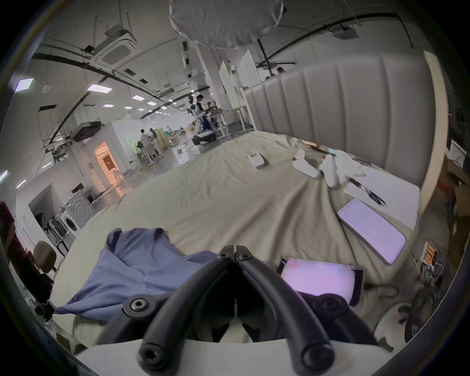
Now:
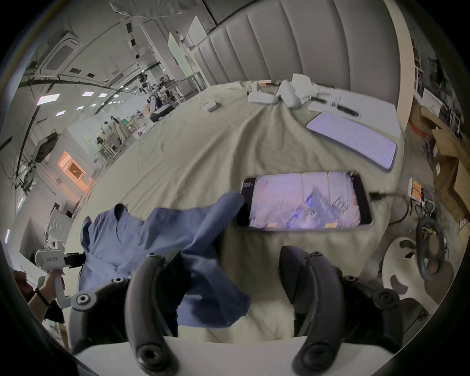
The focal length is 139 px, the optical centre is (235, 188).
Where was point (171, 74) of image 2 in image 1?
[219, 101]
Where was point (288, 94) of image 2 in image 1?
[330, 172]
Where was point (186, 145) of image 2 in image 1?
[233, 200]
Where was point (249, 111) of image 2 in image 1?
[293, 181]
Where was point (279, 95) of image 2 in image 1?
[322, 170]
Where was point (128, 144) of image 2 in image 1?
[167, 158]
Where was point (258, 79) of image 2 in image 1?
[304, 139]
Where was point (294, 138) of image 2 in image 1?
[326, 225]
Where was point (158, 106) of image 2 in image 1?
[202, 130]
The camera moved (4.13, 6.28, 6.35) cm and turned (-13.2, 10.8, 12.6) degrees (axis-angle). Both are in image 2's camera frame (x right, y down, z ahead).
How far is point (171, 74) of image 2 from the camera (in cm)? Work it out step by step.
Match in image 1: (219, 101)
Lens distortion: too large to triangulate
Depth ≈ 373.3 cm
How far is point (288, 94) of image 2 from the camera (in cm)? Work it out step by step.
Match in image 1: (330, 172)
Lens distortion: too large to triangulate
Depth ≈ 27.4 cm
